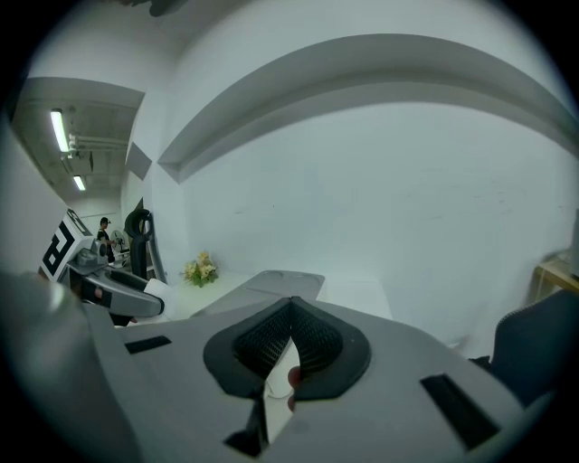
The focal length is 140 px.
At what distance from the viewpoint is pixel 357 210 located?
1.220 feet

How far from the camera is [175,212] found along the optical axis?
0.727 metres

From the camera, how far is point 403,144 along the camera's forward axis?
283mm

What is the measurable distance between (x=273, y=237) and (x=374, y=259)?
0.349 metres

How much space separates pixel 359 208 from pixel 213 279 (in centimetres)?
63.3

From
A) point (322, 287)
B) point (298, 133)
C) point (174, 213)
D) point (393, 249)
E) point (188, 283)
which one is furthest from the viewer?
point (174, 213)

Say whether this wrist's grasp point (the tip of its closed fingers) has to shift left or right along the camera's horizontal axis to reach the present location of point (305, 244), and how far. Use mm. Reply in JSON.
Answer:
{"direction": "right", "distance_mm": 57}

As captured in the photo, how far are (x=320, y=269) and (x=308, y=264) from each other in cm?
4.4

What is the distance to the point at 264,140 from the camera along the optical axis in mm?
455

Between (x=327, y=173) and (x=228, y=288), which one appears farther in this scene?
(x=228, y=288)

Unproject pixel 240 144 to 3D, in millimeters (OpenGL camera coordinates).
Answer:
(-212, 366, -502)

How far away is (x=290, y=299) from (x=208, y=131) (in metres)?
0.788

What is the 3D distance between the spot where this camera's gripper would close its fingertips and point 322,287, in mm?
209

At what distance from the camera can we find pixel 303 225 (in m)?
0.449

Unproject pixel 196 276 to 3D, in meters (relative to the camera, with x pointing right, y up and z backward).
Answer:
(-0.404, -0.196, -0.505)

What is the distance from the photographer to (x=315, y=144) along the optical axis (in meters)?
0.387

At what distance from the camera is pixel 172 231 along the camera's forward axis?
70.8 cm

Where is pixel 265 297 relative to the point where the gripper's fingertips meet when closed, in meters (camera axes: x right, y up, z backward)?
(-0.045, -0.086, -0.160)

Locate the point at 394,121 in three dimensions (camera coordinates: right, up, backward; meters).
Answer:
(0.305, 0.320, -0.276)

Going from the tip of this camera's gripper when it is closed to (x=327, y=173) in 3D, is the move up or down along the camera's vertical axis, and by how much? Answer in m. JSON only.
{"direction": "up", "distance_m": 0.228}

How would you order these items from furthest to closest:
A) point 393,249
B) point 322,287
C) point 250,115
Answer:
point 250,115 > point 393,249 > point 322,287

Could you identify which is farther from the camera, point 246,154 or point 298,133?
point 246,154

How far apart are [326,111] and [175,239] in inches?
40.49

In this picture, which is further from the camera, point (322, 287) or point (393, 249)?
point (393, 249)

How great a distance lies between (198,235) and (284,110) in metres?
0.768

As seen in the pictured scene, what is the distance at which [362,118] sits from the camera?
313 millimetres

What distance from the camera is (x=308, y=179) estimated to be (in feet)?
1.365
